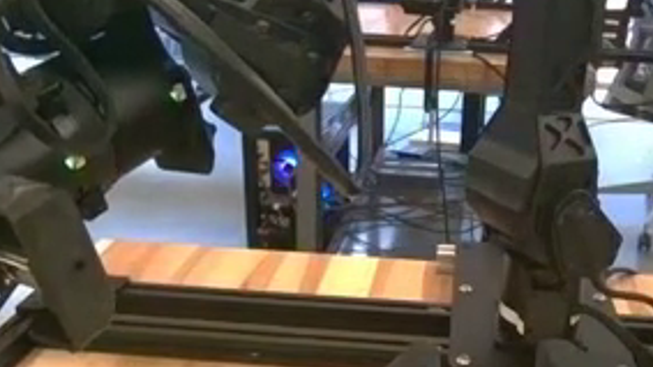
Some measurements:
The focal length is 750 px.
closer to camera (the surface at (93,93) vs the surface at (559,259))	surface at (93,93)
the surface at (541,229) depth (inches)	17.9
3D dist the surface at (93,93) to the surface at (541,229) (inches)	10.8
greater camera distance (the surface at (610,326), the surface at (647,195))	surface at (647,195)
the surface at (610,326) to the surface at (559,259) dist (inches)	3.2
